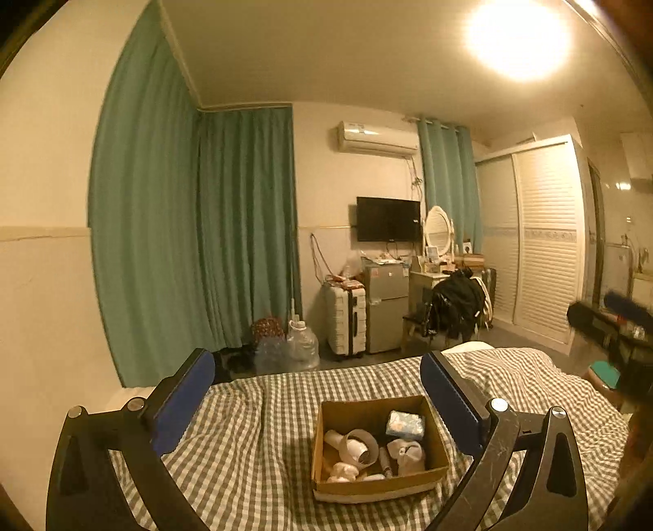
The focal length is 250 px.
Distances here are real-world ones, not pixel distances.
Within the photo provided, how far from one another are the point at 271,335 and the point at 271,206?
1.216 meters

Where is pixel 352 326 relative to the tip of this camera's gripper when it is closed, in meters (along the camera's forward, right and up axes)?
(1.942, 0.300, -0.351)

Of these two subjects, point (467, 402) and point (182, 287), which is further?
point (182, 287)

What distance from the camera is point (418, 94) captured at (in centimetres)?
184.0

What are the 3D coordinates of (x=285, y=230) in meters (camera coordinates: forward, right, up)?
(2.360, -0.305, 0.468)

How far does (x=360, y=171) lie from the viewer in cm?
235.2

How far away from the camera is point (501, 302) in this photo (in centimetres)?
237.8

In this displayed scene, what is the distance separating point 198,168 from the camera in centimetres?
201.7

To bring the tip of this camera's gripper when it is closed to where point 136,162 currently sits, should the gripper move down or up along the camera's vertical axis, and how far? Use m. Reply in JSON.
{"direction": "up", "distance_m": 0.616}

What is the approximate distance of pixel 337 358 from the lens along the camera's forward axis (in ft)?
7.082

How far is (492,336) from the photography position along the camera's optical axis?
84.75 inches

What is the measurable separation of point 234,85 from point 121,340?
2.196 meters

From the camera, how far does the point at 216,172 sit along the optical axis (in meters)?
2.135

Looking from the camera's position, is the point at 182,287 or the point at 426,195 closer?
the point at 182,287

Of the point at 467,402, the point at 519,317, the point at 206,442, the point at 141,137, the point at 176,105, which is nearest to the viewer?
the point at 467,402

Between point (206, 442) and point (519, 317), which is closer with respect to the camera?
point (206, 442)

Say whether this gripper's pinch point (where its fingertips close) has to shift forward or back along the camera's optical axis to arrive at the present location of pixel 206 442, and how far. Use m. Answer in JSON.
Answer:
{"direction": "forward", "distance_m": 0.213}

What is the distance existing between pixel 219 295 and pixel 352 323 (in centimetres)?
126.3

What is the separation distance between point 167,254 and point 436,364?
62.48 inches

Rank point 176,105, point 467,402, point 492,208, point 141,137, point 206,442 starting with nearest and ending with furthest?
point 467,402 → point 206,442 → point 141,137 → point 176,105 → point 492,208

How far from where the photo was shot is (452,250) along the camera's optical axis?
2511 millimetres

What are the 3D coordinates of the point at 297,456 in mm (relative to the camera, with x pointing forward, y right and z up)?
(413, -39, -352)

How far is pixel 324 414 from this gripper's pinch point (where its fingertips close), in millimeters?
402

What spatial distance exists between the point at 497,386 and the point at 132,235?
146.3 centimetres

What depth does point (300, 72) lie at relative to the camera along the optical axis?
158.8 centimetres

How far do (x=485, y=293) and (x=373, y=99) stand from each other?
7.064ft

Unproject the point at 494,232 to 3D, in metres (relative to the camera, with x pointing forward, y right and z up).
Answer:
(2.425, 2.117, 0.572)
